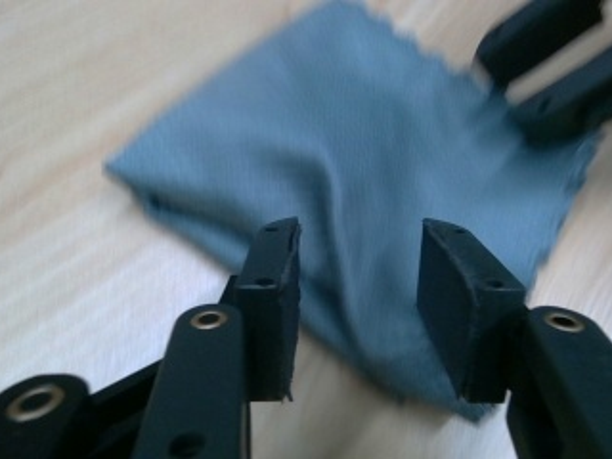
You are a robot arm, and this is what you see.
Between the point at (x=274, y=224) and the point at (x=48, y=46), the greater distance from the camera belongs to the point at (x=48, y=46).
Relative to the camera, the point at (x=509, y=115) sits at a depth of 14 centimeters.
Between the point at (x=249, y=152) and the point at (x=337, y=285), the lens is nearest to the point at (x=337, y=285).
The depth of the point at (x=322, y=247) is 11 centimeters.
From where the picture was taken, the point at (x=547, y=287) is about 12 centimeters away.
Measured in 3D, the distance from the point at (x=274, y=224) to the point at (x=322, y=247) is 2 centimeters.
